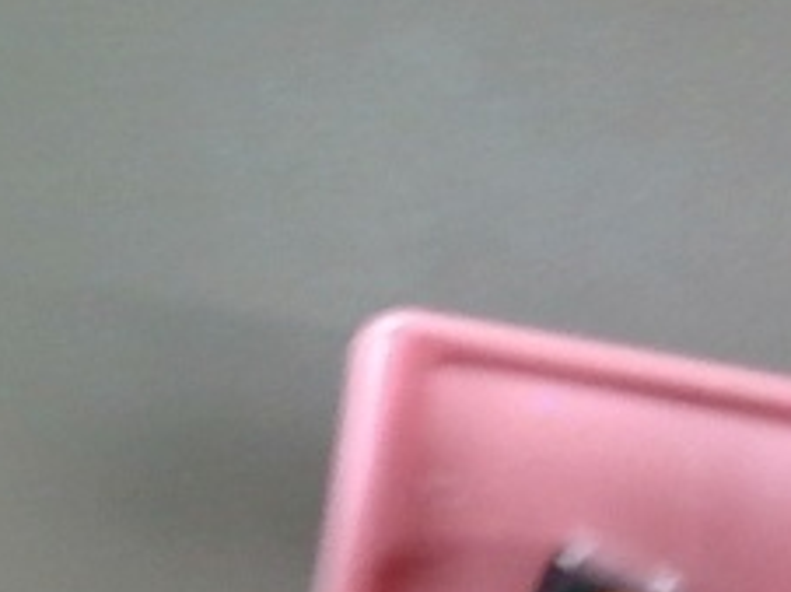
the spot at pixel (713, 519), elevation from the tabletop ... 0 millimeters
